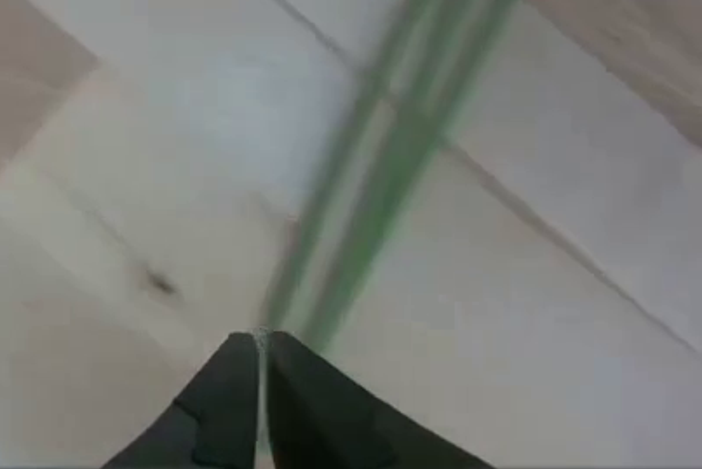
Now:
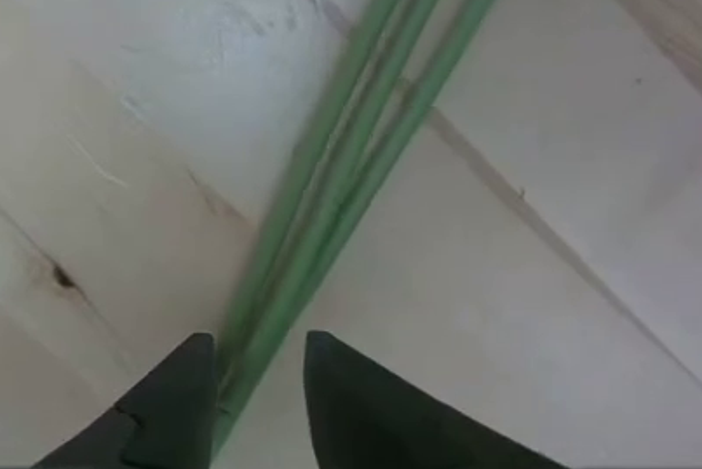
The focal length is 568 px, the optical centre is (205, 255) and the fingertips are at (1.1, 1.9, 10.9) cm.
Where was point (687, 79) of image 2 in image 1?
[653, 109]
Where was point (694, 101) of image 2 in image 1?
[661, 127]
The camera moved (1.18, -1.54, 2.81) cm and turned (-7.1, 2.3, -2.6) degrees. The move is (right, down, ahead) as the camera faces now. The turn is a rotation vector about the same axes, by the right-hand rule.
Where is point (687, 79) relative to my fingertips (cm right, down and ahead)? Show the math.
Same point in image 1: (653, 109)
Lens distortion: small
Without the rotation = (653, 109) rotated by (7.1, -2.3, 2.6) degrees = (641, 58)
Parallax in x = 641 - 687 = -46 px
Pixels from centre = 641 - 205 = 436 px
Depth = (focal length * move right - pixels from centre * move ahead) / parallax = (568 * 1.18 - 436 * 2.81) / (-46) = (670.24 - 1225.16) / (-46) = -554.92 / (-46) = 12.1 cm
Right of the camera = (x - centre x) * depth / focal length = (687 - 205) * 12.1 / 568 = 10.3 cm
Down from the camera = (y - centre y) * depth / focal length = (79 - 255) * 12.1 / 568 = -3.7 cm
Offset = (right, down, depth) - fingertips = (10.3, -3.7, 12.1) - (1.1, 1.9, 10.9) = (9.2, -5.6, 1.2) cm
If I closed now, would that point be between the fingertips? no
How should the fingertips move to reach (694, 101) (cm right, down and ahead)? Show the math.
Same point in image 1: (661, 127)
Lens distortion: small
Without the rotation = (661, 127) rotated by (7.1, -2.3, 2.6) degrees = (646, 77)
Parallax in x = 646 - 694 = -48 px
Pixels from centre = 646 - 205 = 441 px
Depth = (focal length * move right - pixels from centre * move ahead) / parallax = (568 * 1.18 - 441 * 2.81) / (-48) = (670.24 - 1239.21) / (-48) = -568.97 / (-48) = 11.9 cm
Right of the camera ≈ 10.4 cm
Down from the camera ≈ -3.3 cm
Offset = (right, down, depth) - fingertips = (10.4, -3.3, 11.9) - (1.1, 1.9, 10.9) = (9.3, -5.2, 1.0) cm
If I closed now, would that point be between the fingertips? no
